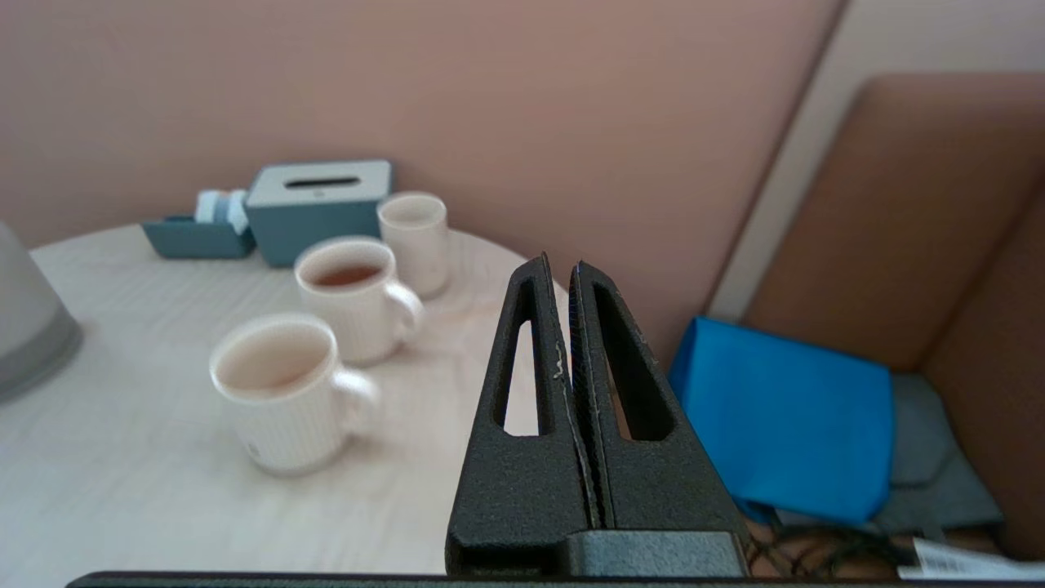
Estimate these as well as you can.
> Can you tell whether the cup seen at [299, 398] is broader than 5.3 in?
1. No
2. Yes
1.
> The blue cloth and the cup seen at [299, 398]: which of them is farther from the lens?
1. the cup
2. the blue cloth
2.
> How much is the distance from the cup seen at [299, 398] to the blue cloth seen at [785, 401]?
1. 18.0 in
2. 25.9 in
2.
